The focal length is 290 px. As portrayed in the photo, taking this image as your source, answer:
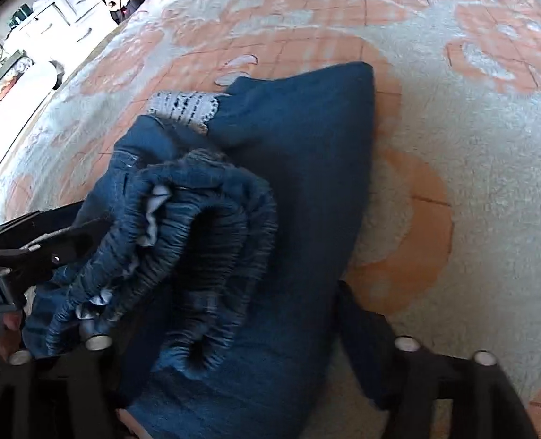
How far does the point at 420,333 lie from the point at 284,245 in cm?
6.9

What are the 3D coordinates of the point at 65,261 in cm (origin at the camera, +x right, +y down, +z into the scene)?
(-10.7, 2.3, 12.3)

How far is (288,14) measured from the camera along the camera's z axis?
0.28m

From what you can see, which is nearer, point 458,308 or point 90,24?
point 458,308

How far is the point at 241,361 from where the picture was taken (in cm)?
11.0

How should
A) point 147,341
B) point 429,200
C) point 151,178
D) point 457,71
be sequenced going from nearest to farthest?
point 147,341
point 151,178
point 429,200
point 457,71

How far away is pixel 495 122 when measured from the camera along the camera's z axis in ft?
0.43

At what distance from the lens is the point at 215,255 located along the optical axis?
10.8cm

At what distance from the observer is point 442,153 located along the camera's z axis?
13.6 cm

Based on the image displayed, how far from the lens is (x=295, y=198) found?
5.09 inches

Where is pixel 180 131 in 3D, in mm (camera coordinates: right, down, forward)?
(-52, -52, 158)

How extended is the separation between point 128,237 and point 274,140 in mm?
90

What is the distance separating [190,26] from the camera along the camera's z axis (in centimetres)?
37.0

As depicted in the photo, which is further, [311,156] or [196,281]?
[311,156]

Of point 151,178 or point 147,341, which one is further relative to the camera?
point 151,178

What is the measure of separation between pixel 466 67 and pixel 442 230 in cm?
14.3

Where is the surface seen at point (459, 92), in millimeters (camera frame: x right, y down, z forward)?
(129, -84, 151)

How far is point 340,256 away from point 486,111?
13.8cm

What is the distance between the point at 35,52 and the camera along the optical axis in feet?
2.97

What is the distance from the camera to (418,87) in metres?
0.17

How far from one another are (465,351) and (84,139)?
40.8 centimetres

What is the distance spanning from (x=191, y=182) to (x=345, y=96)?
0.10 metres

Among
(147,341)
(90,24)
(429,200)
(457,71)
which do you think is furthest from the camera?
(90,24)
